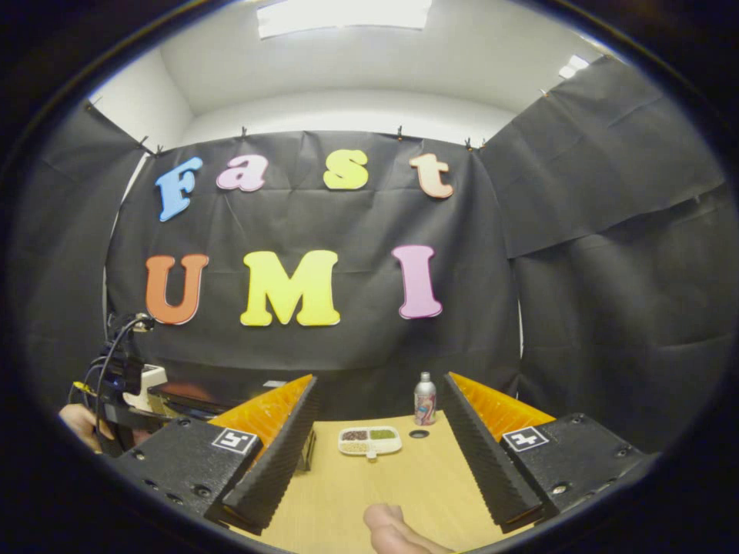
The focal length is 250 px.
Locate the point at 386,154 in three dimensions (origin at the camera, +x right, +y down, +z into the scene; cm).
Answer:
(7.6, -67.1, 105.5)

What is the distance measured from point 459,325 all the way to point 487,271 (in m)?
0.295

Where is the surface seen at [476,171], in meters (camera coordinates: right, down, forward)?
(0.559, -0.635, 1.112)

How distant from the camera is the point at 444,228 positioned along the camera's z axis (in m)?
0.976

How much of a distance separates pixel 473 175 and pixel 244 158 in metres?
1.128

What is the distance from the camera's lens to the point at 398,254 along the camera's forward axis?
3.033 ft

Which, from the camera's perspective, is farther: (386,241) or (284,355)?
(386,241)

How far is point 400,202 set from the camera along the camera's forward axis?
0.978 m

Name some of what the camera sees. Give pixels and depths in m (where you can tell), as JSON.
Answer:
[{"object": "dark ring", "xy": [419, 434]}, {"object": "small bottle", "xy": [425, 398], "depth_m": 0.612}]

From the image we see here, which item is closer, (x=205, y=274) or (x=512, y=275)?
(x=205, y=274)

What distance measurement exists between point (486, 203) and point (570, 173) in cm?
49.1

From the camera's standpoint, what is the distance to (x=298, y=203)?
0.913 meters

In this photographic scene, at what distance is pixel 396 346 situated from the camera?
836 millimetres

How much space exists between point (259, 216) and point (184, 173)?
21.19 inches

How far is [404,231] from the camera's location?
3.160 ft

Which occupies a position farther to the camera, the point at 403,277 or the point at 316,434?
the point at 403,277

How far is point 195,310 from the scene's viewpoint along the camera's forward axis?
0.733m

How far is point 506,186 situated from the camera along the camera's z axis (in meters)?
0.975
